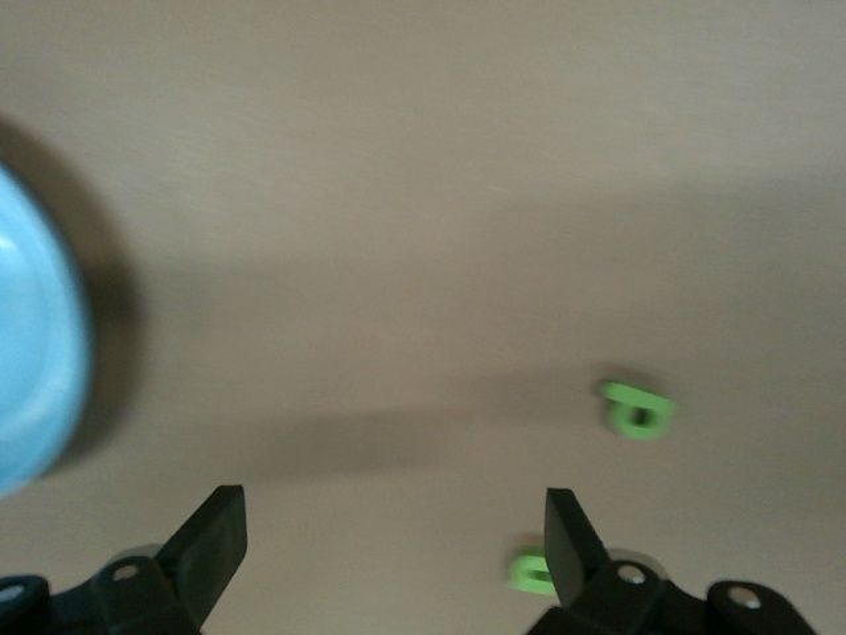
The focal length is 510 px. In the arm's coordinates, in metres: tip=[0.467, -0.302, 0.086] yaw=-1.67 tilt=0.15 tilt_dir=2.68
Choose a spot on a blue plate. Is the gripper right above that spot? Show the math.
Blue plate: at (45, 324)
Where the gripper would land: (415, 406)
Error right in the picture: about -0.177 m
Error up in the picture: about 0.046 m
Picture right, in the arm's axes = (cos(yaw), sin(yaw)) = (cos(-1.67), sin(-1.67)) = (-0.099, -0.995)
Picture up, in the arm's axes = (-sin(yaw), cos(yaw)) = (0.995, -0.099)
Move = error right * picture right + error up * picture up = -0.177 * (-0.099, -0.995) + 0.046 * (0.995, -0.099) = (0.063, 0.172) m
Goal = tip + move = (0.467, -0.302) + (0.063, 0.172) = (0.530, -0.130) m
Distance to move = sqrt(0.063^2 + 0.172^2) = 0.183 m
Lined up (within 0.02 m)? 0.183 >= 0.02, so no
